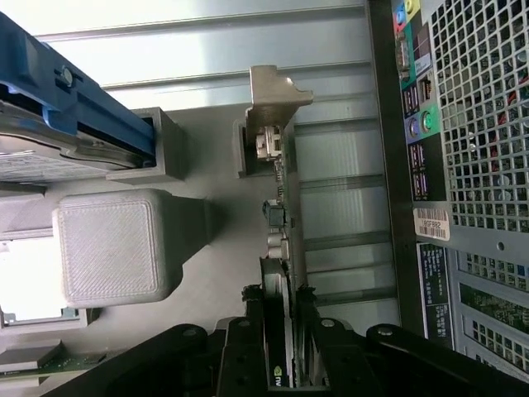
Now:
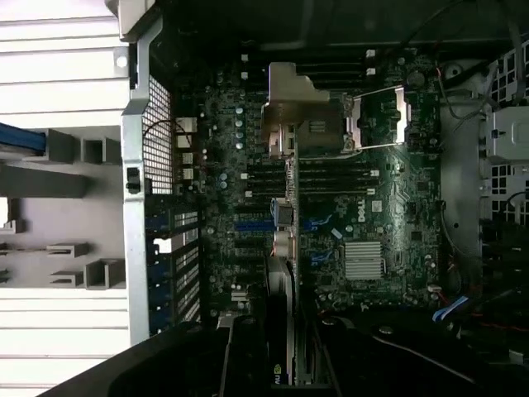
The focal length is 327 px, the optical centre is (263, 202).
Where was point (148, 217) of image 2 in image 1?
out of view
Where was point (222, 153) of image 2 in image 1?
hidden
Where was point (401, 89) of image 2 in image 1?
out of view
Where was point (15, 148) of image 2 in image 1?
[116, 151]
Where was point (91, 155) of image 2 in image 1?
[247, 158]
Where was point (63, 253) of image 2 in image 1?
hidden
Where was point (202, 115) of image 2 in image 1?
hidden
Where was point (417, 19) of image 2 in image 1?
out of view
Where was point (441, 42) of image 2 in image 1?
out of view
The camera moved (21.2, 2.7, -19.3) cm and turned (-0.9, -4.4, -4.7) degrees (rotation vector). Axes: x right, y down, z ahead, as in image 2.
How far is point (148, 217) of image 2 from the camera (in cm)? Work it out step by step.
Same point in image 1: out of view, so can't triangulate
Depth ≈ 26.8 cm
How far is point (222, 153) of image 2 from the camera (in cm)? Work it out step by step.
Same point in image 1: hidden, so can't triangulate
Depth ≈ 39.0 cm
